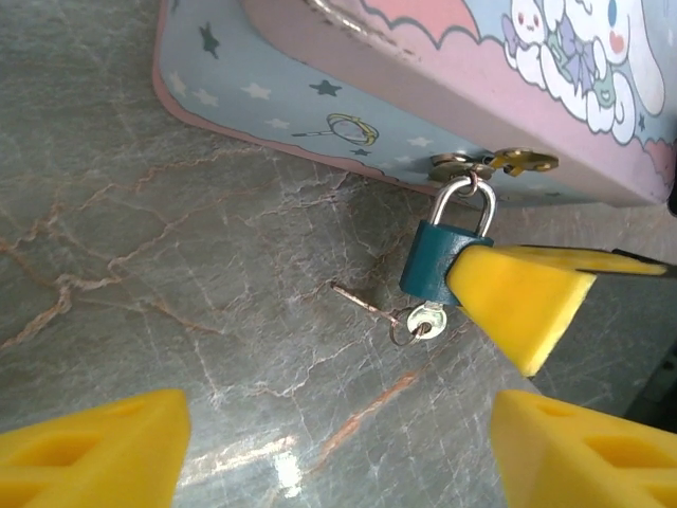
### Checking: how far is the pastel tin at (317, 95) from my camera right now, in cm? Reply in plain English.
Measured from the camera, the pastel tin at (317, 95) is 9 centimetres away.

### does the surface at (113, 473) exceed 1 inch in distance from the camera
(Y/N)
Y

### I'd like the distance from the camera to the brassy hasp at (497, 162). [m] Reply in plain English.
The brassy hasp at (497, 162) is at a depth of 0.11 metres.

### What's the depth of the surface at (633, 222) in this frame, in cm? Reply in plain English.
Measured from the camera, the surface at (633, 222) is 33 centimetres away.

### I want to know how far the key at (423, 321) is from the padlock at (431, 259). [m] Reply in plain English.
The key at (423, 321) and the padlock at (431, 259) sit about 0.03 metres from each other.

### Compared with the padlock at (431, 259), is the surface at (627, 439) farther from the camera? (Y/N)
N

